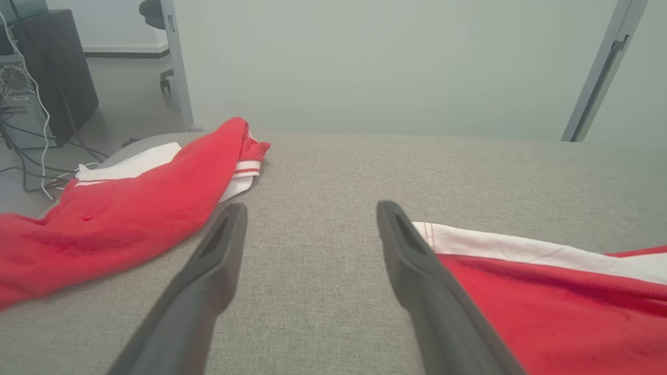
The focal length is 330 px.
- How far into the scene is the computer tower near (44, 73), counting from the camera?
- approximately 1160 millimetres
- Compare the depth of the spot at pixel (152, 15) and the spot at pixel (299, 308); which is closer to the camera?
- the spot at pixel (299, 308)
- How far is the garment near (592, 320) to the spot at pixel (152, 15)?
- approximately 1809 millimetres
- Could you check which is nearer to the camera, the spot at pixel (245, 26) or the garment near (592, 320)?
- the garment near (592, 320)
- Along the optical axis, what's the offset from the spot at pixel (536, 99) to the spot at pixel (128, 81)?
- approximately 1268 millimetres
